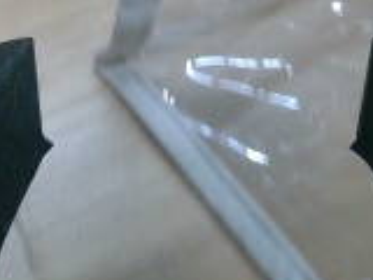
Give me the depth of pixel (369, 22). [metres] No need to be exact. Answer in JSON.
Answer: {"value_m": 0.20}
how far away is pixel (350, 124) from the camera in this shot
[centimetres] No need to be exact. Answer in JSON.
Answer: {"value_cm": 17}
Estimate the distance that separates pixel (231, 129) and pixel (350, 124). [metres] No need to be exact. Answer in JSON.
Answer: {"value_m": 0.04}
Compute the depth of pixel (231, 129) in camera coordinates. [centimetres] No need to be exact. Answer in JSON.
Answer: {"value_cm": 17}
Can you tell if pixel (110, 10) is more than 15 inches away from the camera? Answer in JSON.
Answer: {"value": false}
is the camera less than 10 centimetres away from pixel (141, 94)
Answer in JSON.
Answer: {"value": false}
